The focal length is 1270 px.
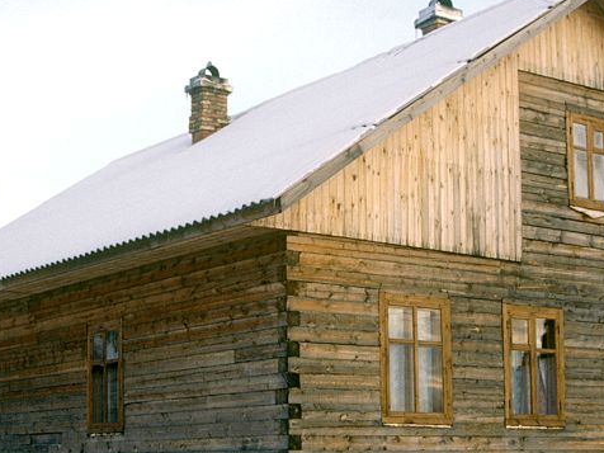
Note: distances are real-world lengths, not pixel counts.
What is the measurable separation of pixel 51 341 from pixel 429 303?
21.6 ft

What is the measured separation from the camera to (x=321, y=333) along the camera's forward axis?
15164 millimetres

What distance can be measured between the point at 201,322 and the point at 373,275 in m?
2.32

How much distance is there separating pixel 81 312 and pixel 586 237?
7598 mm

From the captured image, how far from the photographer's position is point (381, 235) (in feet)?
51.9

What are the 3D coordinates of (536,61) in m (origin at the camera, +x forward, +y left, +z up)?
(18.41, -3.38, 2.38)

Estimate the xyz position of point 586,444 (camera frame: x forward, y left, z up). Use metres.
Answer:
(18.08, -4.10, -3.14)

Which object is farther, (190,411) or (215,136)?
(215,136)

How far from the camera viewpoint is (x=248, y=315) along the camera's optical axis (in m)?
15.4

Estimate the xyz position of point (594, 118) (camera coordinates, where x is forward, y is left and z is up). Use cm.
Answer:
(1913, -440, 162)

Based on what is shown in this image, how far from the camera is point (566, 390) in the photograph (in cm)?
1798

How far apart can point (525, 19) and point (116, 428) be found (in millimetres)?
8031

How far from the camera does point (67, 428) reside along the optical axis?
1902 cm

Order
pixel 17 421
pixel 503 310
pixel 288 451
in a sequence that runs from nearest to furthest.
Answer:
pixel 288 451, pixel 503 310, pixel 17 421

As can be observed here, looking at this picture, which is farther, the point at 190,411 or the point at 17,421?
the point at 17,421

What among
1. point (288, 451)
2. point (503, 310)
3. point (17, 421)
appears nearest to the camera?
point (288, 451)

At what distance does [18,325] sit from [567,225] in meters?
9.01

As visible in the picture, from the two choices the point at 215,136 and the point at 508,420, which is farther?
the point at 215,136

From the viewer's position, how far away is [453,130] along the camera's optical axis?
16962mm

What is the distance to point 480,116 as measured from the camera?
17376mm

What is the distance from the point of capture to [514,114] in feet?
58.7

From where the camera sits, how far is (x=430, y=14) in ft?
73.6

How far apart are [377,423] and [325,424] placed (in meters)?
0.84
